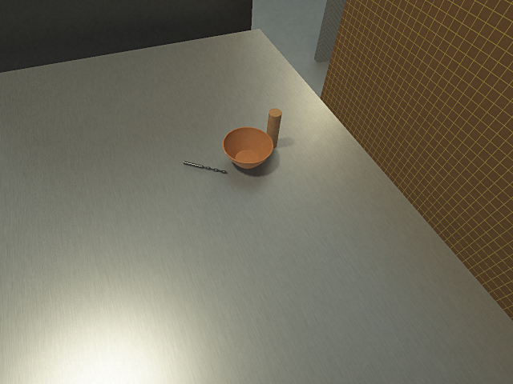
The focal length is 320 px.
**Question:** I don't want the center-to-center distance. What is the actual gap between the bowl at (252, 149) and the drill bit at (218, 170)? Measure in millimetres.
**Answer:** 20

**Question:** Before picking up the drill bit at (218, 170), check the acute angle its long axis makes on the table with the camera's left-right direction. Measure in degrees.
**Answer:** 14

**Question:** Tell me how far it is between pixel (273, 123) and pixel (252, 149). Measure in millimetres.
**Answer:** 69

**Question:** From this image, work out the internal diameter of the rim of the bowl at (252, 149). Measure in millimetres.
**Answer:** 86

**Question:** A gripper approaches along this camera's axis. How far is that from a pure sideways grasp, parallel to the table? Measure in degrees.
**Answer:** 54

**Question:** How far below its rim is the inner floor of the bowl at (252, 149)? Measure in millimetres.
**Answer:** 38

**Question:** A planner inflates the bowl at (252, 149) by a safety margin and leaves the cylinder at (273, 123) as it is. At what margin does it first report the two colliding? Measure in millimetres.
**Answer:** 5

